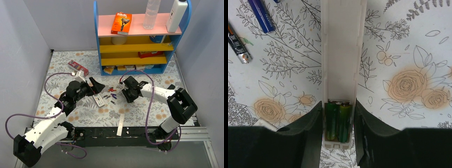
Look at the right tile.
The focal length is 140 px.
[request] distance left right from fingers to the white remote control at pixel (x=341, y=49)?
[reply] 0.3 cm to the right, more or less.
